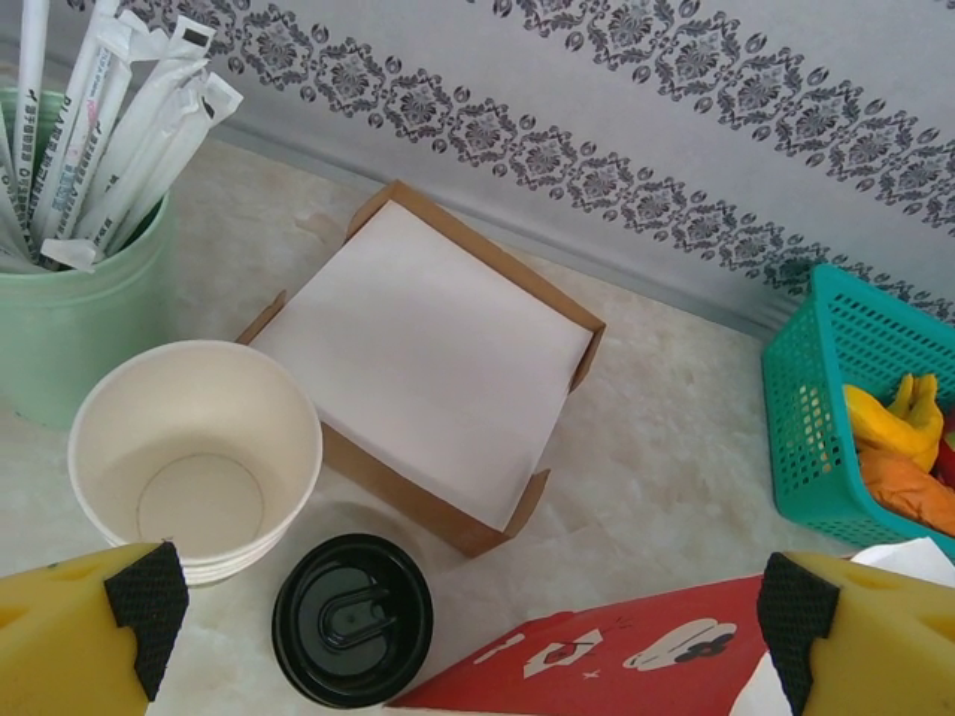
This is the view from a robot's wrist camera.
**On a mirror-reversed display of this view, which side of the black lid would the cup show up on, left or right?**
right

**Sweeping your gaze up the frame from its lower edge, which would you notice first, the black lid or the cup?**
the black lid

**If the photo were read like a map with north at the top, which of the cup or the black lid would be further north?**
the cup

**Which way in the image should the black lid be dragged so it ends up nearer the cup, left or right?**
left

